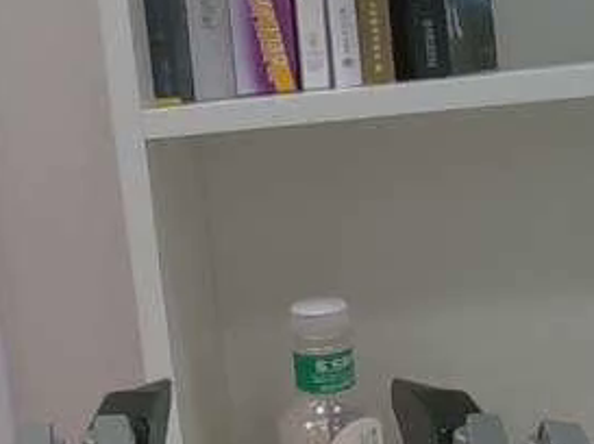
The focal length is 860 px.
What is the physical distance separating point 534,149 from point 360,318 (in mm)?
210

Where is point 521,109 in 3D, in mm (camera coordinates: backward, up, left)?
(-736, 95, -188)

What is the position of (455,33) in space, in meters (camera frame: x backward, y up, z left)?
(-0.578, 0.126, -0.105)

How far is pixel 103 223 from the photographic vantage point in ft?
2.506

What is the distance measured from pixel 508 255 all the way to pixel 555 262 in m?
0.041

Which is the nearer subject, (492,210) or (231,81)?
(231,81)

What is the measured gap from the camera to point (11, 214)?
76.6cm

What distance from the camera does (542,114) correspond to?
0.737 m

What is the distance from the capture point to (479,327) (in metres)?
0.770

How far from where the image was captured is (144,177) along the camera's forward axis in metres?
0.514

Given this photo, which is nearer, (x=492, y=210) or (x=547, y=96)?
(x=547, y=96)

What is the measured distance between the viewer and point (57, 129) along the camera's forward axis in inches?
29.56

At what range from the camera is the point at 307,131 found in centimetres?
73.8

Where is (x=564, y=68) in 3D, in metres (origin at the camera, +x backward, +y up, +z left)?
(-0.494, 0.087, -0.151)

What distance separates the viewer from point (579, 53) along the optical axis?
0.704m

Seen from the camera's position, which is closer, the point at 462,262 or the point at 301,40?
the point at 301,40

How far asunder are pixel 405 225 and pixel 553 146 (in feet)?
0.461

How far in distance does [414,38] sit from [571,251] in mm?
298

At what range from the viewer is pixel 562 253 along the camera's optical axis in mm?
756

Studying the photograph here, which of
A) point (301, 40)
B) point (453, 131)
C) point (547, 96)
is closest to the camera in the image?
point (547, 96)

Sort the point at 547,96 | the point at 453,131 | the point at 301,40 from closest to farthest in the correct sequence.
the point at 547,96
the point at 301,40
the point at 453,131

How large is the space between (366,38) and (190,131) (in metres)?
0.133

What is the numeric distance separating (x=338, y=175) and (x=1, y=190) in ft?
0.999
